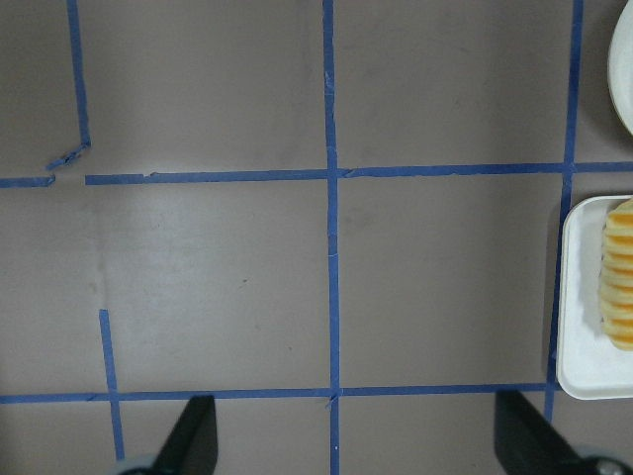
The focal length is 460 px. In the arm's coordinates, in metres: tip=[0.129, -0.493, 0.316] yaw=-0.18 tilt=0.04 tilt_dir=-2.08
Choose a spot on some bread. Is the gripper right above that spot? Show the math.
Bread: at (616, 274)
Spot straight below the gripper: (334, 254)
Error right in the picture ≈ 0.279 m
Error up in the picture ≈ -0.019 m
Picture right, in the arm's axes = (cos(yaw), sin(yaw)) = (cos(-0.18), sin(-0.18)) = (0.984, -0.179)
Picture up, in the arm's axes = (-sin(yaw), cos(yaw)) = (0.179, 0.984)
Move = error right × picture right + error up × picture up = 0.279 × (0.984, -0.179) + (-0.019) × (0.179, 0.984) = (0.271, -0.069) m
Target = tip + move = (0.129, -0.493) + (0.271, -0.069) = (0.400, -0.562) m
Length of the move = √(0.271² + (-0.069)²) = 0.280 m
Lined up (within 0.02 m)? 0.280 ≥ 0.02, so no
